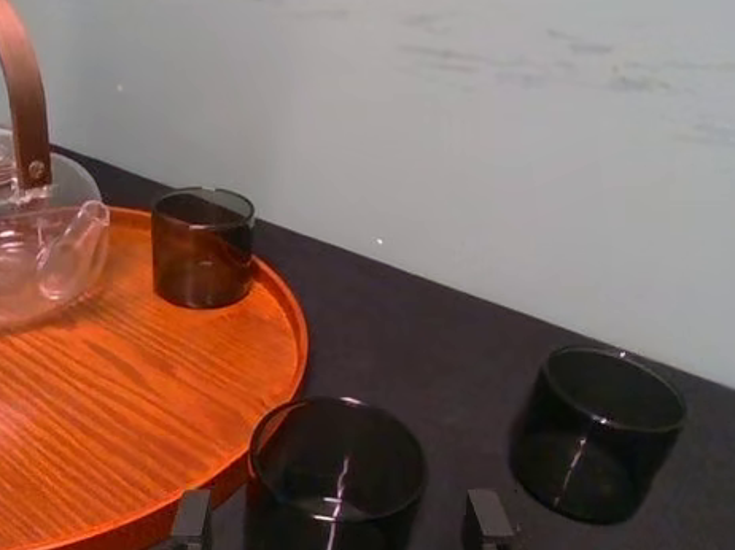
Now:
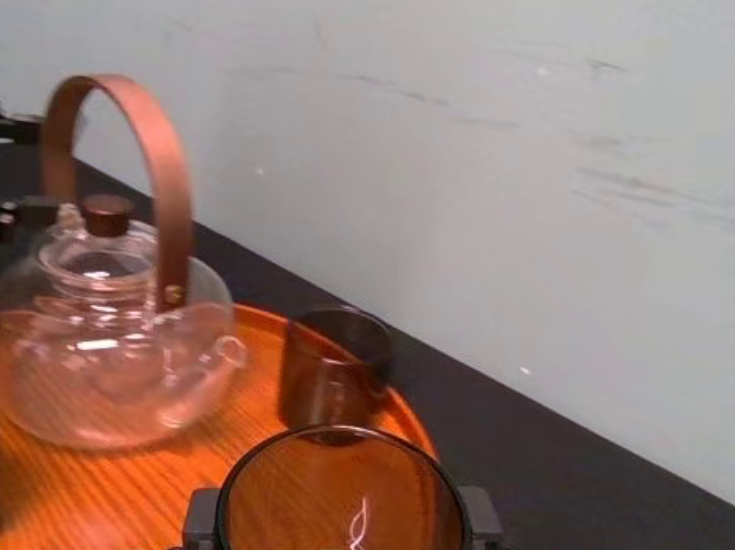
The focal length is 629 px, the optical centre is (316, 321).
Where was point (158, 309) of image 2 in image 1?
[24, 186]
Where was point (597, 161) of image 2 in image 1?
[415, 39]
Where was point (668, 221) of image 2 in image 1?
[478, 86]
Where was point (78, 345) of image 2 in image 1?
out of view
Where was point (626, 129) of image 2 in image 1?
[435, 7]
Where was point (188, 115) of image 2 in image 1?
[40, 39]
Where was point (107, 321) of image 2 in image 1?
out of view
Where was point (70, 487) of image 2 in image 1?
out of view
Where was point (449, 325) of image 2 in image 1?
[311, 211]
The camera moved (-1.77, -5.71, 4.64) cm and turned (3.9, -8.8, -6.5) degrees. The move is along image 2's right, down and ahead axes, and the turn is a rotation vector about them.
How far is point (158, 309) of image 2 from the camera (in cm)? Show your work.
Same point in image 1: (24, 186)
Lens distortion: small
Without the rotation = (24, 186) rotated by (-3.9, 8.8, 6.5) degrees = (151, 212)
Shift in y = 212 - 309 = -97 px
Pixels from centre = 212 - 321 = -109 px
Depth = (focal length · move down - pixels from centre · move ahead) / shift = (629 · (-5.71) - (-109) · 4.64) / (-97) = (-3591.59 - (-505.76)) / (-97) = -3085.83 / (-97) = 31.8 cm
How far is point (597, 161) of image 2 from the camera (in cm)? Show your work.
Same point in image 1: (415, 39)
Lens distortion: small
Without the rotation = (415, 39) rotated by (-3.9, 8.8, 6.5) degrees = (543, 97)
Shift in y = 97 - 161 = -64 px
Pixels from centre = 97 - 321 = -224 px
Depth = (focal length · move down - pixels from centre · move ahead) / shift = (629 · (-5.71) - (-224) · 4.64) / (-64) = (-3591.59 - (-1039.36)) / (-64) = -2552.23 / (-64) = 39.9 cm
